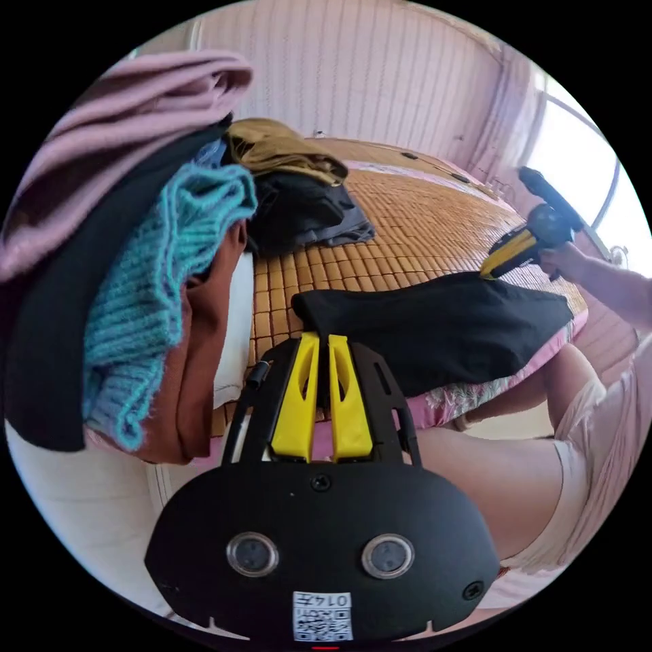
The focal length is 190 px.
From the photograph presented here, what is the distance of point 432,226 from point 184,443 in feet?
2.28

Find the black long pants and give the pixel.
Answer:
[435, 326]

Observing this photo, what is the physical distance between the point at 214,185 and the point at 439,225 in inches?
25.16

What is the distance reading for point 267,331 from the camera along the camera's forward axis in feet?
0.91

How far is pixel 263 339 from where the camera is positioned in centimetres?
27.2

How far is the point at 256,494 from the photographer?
41mm

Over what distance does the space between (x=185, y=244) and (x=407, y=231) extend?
1.636ft

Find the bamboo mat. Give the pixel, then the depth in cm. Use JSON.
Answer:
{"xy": [413, 231], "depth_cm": 44.9}

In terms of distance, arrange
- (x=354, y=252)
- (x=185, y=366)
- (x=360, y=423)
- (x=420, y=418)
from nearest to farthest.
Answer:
(x=360, y=423) < (x=185, y=366) < (x=420, y=418) < (x=354, y=252)

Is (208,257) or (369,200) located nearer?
(208,257)

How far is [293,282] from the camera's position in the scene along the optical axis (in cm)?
32.4

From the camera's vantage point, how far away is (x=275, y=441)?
6.1 centimetres

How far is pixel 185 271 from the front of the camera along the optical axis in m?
0.11

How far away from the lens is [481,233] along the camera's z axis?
0.55 m

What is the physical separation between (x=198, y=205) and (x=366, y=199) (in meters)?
0.55

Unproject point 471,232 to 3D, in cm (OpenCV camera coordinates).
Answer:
(52.4, -36.6, 52.7)

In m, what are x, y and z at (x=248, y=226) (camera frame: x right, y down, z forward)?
(-0.122, -0.161, 0.249)

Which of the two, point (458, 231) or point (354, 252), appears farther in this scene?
point (458, 231)

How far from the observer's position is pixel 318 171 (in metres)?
0.25
